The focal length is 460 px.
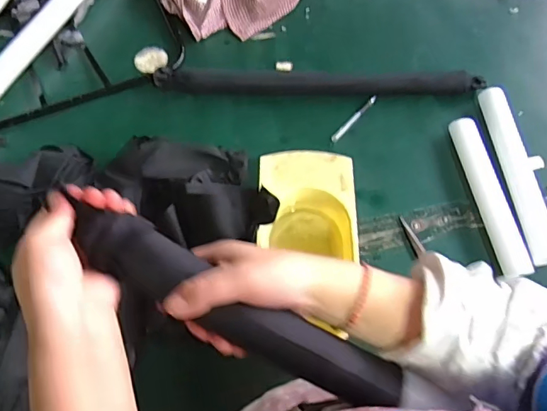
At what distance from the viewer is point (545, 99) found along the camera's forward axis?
0.882m

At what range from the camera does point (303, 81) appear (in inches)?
35.69

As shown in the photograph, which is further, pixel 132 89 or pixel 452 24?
pixel 452 24

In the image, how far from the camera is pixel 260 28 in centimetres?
99.5

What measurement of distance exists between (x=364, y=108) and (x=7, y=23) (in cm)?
80.7

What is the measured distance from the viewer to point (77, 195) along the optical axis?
14.37 inches

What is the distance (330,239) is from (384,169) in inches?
6.84

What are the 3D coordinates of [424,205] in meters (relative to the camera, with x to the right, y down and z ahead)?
(0.264, 0.000, 0.790)

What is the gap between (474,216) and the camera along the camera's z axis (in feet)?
2.517

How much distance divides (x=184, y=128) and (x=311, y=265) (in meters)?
0.564

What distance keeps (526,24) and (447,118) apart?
13.99 inches

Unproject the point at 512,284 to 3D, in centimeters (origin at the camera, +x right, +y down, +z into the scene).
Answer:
(19.5, 6.4, 36.9)

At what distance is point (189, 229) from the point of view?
693 millimetres

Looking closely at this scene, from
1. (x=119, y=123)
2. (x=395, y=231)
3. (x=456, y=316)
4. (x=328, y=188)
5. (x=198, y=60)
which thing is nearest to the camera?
(x=456, y=316)

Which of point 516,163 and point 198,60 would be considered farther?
point 198,60

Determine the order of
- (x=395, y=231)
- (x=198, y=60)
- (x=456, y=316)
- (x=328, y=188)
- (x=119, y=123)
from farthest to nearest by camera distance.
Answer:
1. (x=198, y=60)
2. (x=119, y=123)
3. (x=395, y=231)
4. (x=328, y=188)
5. (x=456, y=316)

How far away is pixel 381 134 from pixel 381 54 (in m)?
0.199

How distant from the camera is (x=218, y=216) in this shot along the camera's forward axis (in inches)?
26.73

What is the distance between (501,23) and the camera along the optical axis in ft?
3.263

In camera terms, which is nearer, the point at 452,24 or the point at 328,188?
the point at 328,188

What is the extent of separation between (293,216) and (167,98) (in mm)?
352

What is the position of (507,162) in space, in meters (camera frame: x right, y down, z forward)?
(0.414, -0.075, 0.794)

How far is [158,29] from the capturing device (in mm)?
1002
